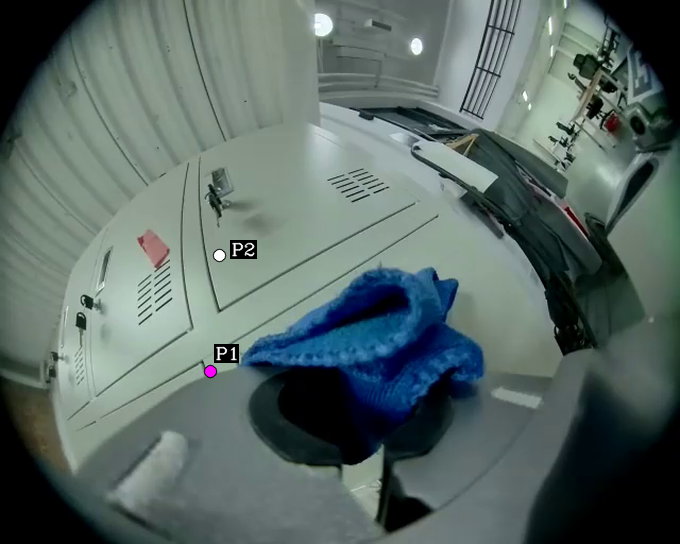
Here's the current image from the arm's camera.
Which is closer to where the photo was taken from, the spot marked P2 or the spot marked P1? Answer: spot marked P1
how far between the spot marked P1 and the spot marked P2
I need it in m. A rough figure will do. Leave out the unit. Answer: 0.11
